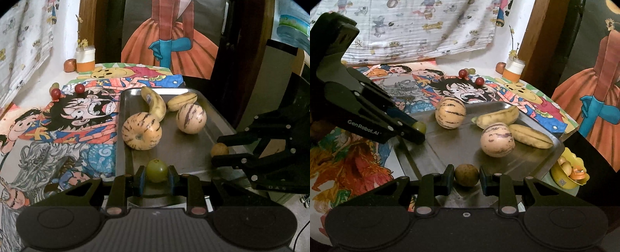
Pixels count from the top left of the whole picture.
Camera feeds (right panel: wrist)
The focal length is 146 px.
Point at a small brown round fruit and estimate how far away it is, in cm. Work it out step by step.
Pixel: (467, 175)
Edge pixels: (466, 163), (466, 187)
Apparent size = 187 - 163 = 24 px
Physical size ≈ 2.4 cm
Distance from the camera = focal length × physical size / apparent size = 146 × 2.4 / 24 = 14.6 cm
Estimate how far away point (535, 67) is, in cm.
62.4
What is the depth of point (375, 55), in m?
0.352
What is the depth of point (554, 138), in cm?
28.1
